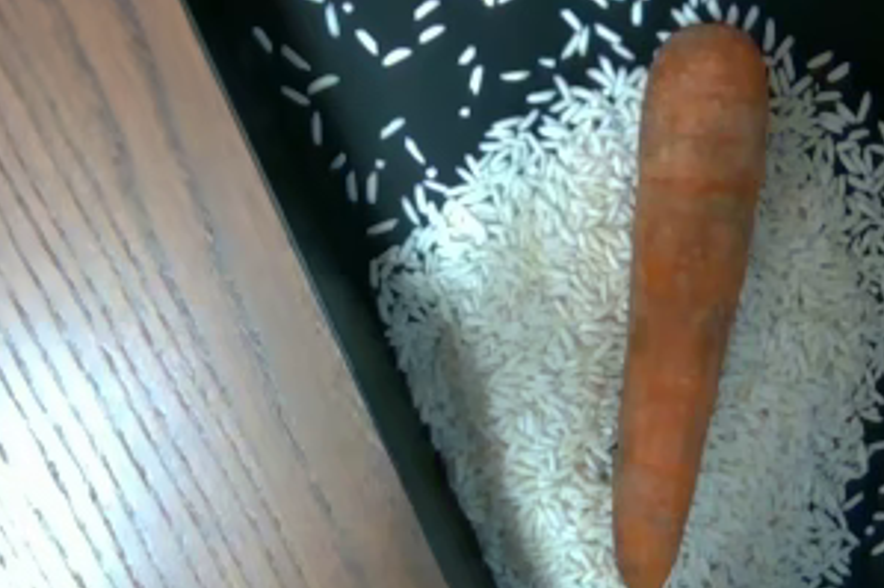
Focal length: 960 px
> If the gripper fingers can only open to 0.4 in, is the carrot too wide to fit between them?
yes
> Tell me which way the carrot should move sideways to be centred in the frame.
left
